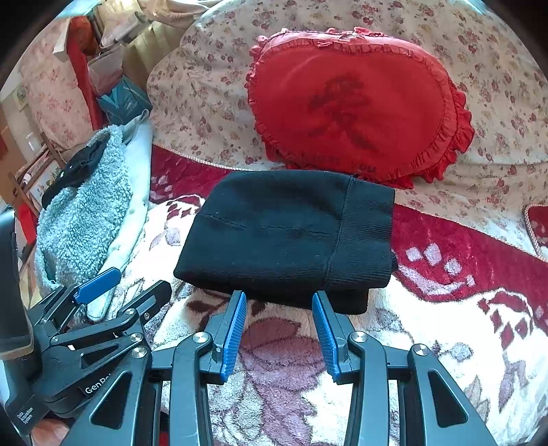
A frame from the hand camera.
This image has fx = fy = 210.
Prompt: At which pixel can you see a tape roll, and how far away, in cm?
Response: not in frame

